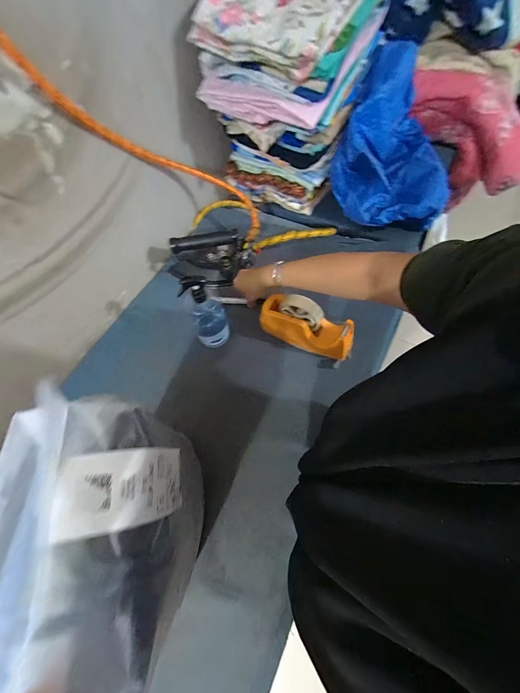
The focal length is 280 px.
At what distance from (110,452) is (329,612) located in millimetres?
201

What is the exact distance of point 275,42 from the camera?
445mm

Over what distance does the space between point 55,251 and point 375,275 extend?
1.790 ft

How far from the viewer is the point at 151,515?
8.92 inches

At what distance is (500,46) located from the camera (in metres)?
0.832

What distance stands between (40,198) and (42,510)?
0.462m

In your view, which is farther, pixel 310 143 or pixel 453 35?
pixel 453 35

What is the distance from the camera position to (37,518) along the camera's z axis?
19.8 centimetres

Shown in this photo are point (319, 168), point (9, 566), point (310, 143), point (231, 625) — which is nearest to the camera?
point (9, 566)

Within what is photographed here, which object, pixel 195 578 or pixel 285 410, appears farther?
pixel 285 410

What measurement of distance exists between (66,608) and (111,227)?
0.606m

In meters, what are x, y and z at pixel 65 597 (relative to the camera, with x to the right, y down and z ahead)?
(-0.129, 0.167, 0.183)

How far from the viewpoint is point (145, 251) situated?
27.02 inches

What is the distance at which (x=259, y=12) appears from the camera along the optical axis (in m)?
0.456

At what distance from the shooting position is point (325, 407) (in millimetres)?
552

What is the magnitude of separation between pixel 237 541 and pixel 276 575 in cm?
8.0

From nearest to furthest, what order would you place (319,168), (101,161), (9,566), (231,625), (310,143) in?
(9,566) → (231,625) → (101,161) → (310,143) → (319,168)

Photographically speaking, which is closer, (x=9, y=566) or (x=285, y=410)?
(x=9, y=566)

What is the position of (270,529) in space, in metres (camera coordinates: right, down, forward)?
(0.018, 0.303, 0.456)

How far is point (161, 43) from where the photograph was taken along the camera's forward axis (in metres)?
0.495

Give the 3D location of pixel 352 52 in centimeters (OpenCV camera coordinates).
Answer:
(18.6, -58.8, 55.3)

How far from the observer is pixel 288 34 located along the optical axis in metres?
0.445

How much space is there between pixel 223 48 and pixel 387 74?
0.390m
